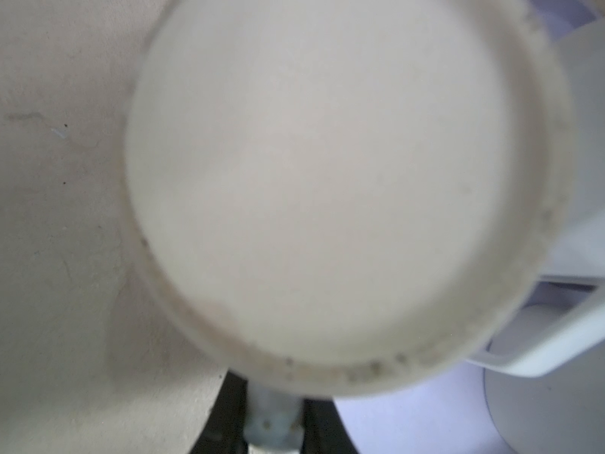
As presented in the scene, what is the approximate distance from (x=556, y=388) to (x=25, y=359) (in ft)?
0.817

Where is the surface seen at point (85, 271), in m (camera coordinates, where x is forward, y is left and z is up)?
(0.122, 0.113, -0.021)

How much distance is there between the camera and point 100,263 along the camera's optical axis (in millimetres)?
124

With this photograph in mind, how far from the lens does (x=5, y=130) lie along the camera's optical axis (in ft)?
0.390

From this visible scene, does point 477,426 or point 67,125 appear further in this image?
point 477,426

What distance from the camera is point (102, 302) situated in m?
0.123

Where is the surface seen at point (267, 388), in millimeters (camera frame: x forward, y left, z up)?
(72, 10, -43)

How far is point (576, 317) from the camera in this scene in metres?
0.091

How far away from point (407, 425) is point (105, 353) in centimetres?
16.3

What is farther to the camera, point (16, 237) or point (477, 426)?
point (477, 426)

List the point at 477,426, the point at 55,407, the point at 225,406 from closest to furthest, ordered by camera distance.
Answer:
the point at 225,406 < the point at 55,407 < the point at 477,426

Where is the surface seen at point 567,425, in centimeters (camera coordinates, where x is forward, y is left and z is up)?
(12.2, -11.1, -7.8)

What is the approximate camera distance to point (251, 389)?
73 millimetres

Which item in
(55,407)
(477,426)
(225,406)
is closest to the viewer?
(225,406)

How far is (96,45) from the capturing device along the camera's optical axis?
0.429ft

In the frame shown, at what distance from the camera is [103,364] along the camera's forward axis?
12.1cm

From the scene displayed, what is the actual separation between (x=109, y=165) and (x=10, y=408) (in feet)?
0.394

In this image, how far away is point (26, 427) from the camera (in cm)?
11.3

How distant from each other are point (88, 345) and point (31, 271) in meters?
0.045

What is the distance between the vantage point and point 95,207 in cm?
12.5

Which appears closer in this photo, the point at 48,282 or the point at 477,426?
the point at 48,282
